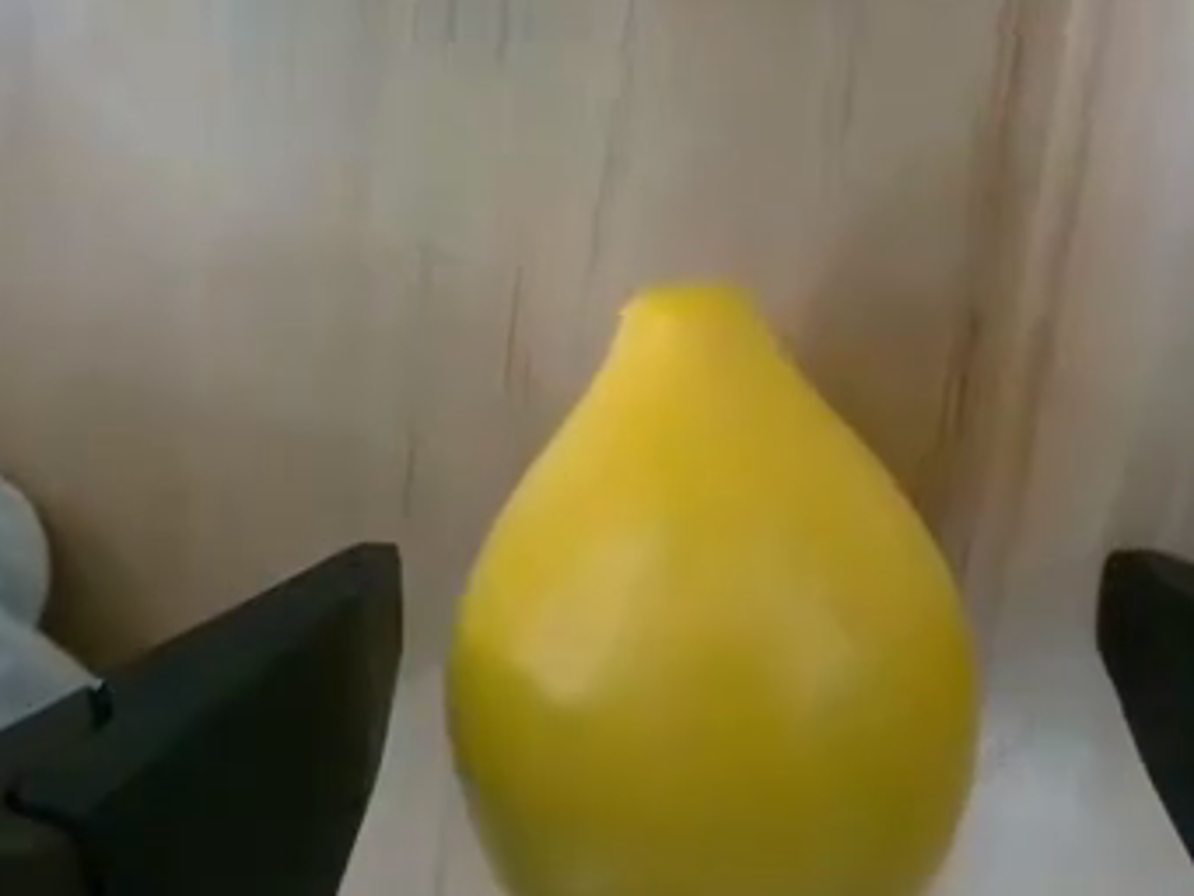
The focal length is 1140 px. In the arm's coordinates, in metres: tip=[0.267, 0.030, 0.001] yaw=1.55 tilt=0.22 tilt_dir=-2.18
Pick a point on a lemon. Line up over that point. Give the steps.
Lemon: at (712, 684)
Where the gripper would land: (762, 592)
Offset right in the image ≈ -0.002 m
Offset up in the image ≈ 0.002 m
Image right, in the arm's axes = (cos(yaw), sin(yaw)) = (cos(1.55), sin(1.55)) = (0.021, 1.000)
Image up, in the arm's axes = (-sin(yaw), cos(yaw)) = (-1.000, 0.021)
Move = offset right * image right + offset up * image up = -0.002 * (0.021, 1.000) + 0.002 * (-1.000, 0.021) = (-0.002, -0.002) m
New position = tip + move = (0.267, 0.030) + (-0.002, -0.002) = (0.265, 0.028) m
Length of the move = sqrt((-0.002)^2 + (-0.002)^2) = 0.003 m
Lined up before moving (within 0.02 m)? 0.003 < 0.02, so yes
